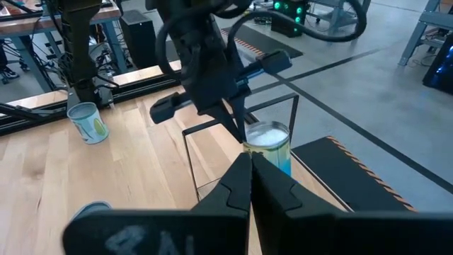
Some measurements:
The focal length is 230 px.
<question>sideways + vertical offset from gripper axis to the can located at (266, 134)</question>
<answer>Right: 4.7 cm / down: 7.1 cm.</answer>
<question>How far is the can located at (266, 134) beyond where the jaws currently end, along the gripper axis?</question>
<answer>20.9 cm.</answer>
